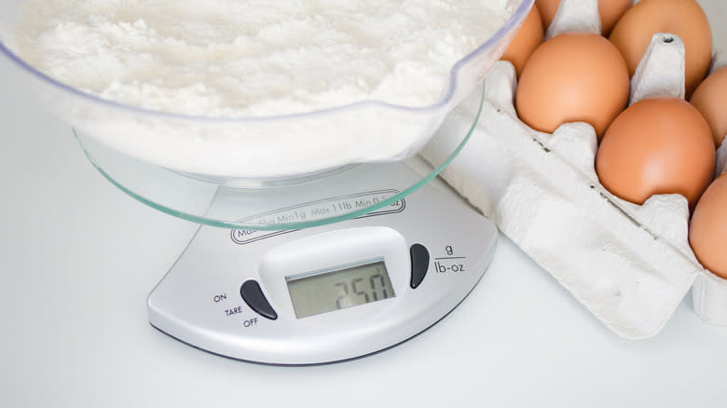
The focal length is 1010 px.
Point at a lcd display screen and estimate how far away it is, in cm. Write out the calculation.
Location: (339, 289)
Edges: (291, 297), (390, 279)
Apparent span = sqrt((390 - 291)**2 + (297 - 279)**2) = 101 px
Physical span ~ 4.1 cm
Distance from the camera = focal length * physical span / apparent span = 1010 * 4.1 / 101 = 41.0 cm
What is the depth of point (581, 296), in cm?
42.3
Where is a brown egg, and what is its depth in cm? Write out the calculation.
Location: (657, 152)
Edges: (596, 164), (712, 141)
Apparent span = sqrt((712 - 596)**2 + (164 - 141)**2) = 118 px
Physical span ~ 4.9 cm
Distance from the camera = focal length * physical span / apparent span = 1010 * 4.9 / 118 = 41.9 cm
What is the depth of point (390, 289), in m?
0.410
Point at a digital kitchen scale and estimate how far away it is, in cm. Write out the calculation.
Location: (311, 253)
Edges: (173, 265), (494, 246)
Apparent span = sqrt((494 - 173)**2 + (265 - 246)**2) = 322 px
Physical span ~ 12.9 cm
Distance from the camera = focal length * physical span / apparent span = 1010 * 12.9 / 322 = 40.5 cm
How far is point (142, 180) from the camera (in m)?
0.389
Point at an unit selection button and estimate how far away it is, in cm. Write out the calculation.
Location: (418, 264)
Edges: (416, 288), (420, 244)
Apparent span = sqrt((420 - 416)**2 + (288 - 244)**2) = 44 px
Physical span ~ 1.8 cm
Distance from the camera = focal length * physical span / apparent span = 1010 * 1.8 / 44 = 41.3 cm
